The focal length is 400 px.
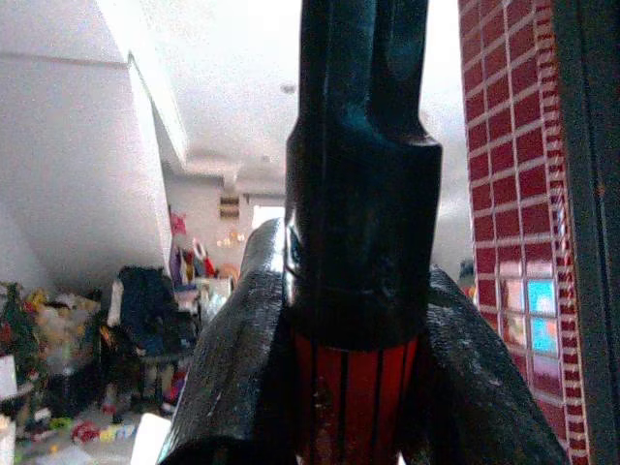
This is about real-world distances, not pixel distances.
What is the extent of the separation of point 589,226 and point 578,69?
183mm

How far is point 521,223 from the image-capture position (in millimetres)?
513

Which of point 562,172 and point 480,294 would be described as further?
point 480,294

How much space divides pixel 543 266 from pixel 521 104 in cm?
20.9

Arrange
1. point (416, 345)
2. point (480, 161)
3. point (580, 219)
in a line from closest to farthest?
point (416, 345)
point (580, 219)
point (480, 161)

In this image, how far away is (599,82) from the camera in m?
0.453

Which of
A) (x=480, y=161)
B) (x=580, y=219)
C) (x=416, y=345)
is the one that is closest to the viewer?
(x=416, y=345)

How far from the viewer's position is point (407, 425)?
0.203ft

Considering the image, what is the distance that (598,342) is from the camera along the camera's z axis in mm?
452

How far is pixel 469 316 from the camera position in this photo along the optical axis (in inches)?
2.49

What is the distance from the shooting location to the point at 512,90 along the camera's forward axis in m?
0.516

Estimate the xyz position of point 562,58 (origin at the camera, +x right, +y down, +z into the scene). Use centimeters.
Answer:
(29.4, -20.3, 46.1)

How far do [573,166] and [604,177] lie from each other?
0.036 metres

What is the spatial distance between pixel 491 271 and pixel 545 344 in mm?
119

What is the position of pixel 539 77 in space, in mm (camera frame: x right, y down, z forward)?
(277, -188, 479)

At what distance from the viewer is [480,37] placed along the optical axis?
578 millimetres

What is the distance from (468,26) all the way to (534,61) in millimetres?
165

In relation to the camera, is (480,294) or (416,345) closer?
(416,345)

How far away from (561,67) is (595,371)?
0.357 m

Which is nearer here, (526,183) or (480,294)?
(526,183)

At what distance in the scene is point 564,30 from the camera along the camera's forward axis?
1.522 ft

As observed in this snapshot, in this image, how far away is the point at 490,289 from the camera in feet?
1.902

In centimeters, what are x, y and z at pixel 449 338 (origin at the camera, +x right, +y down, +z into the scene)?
(2.0, 1.6, 5.9)
